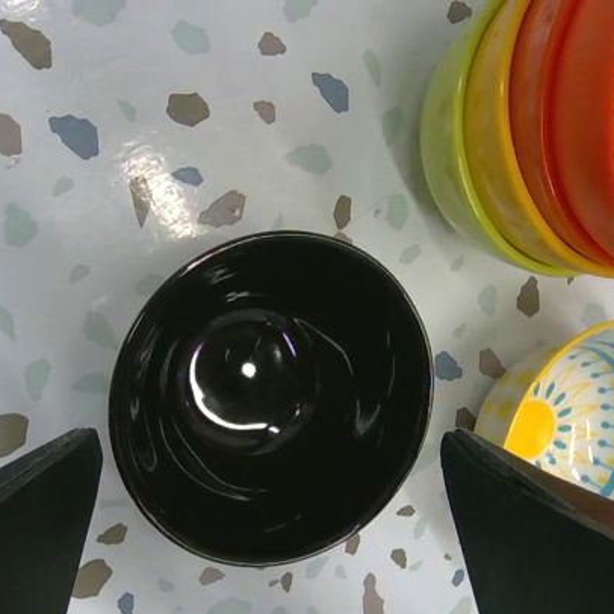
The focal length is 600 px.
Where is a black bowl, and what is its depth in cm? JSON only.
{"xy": [272, 381], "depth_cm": 23.9}
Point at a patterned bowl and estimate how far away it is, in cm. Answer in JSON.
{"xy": [599, 409], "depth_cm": 30.4}
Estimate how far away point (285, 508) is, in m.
0.220
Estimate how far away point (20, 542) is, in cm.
10.3
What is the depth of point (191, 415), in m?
0.228
